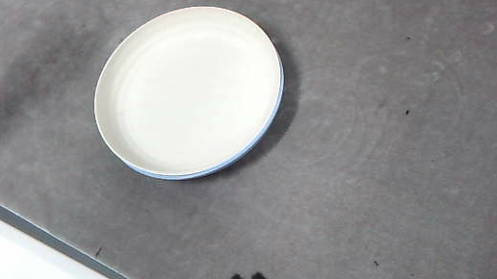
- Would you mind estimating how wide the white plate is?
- 19.9 centimeters
